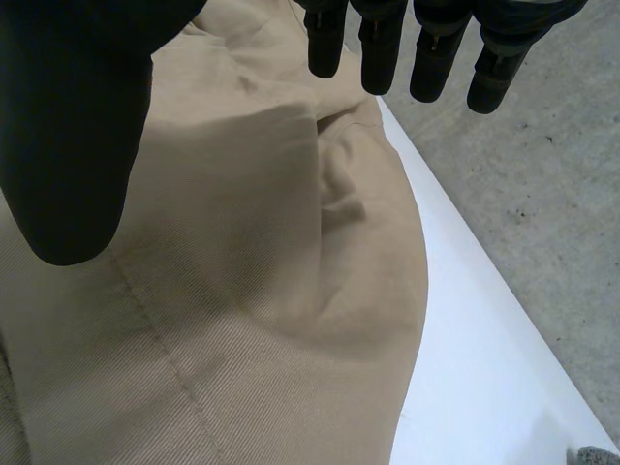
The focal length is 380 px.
**Question:** which one closer to camera, the spot at pixel (589, 216) or the spot at pixel (416, 151)?
**Answer:** spot at pixel (589, 216)

**Question:** Estimate how far from the lens the spot at pixel (472, 262) is. Give it in centimetres.
**Answer:** 51.2

**Question:** Along the viewing direction, how far away is the spot at pixel (618, 346)? Give it in centimetres.
**Answer:** 53.4

**Question:** Along the viewing direction, how far away is the spot at pixel (502, 182)? Give it in centimetres.
**Answer:** 60.0

**Question:** distance from camera to the spot at pixel (583, 21)? Give it in centimetres.
**Answer:** 52.8

**Question:** What is the direct line distance between the spot at pixel (472, 262) and the spot at pixel (589, 216)? Give it in centimetres.
**Answer:** 19.4

**Question:** Give me the depth of the spot at pixel (506, 215). Give it in centimetres.
**Answer:** 60.1

**Question:** Give me the direct distance from the spot at pixel (583, 21) to the spot at pixel (506, 215). Give it in centimetres.
**Answer:** 28.7

